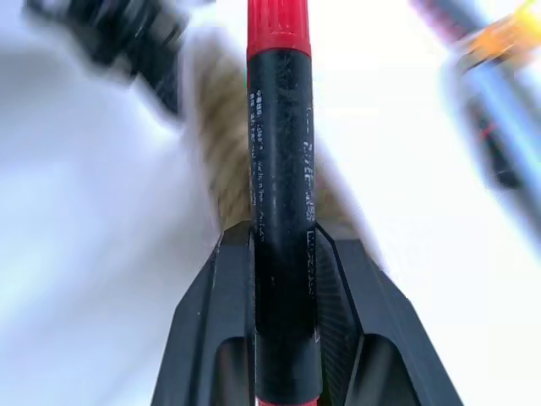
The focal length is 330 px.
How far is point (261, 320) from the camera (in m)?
0.088
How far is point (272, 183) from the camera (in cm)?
8.8
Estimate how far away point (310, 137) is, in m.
0.091
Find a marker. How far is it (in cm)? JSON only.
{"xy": [281, 131], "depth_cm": 8.7}
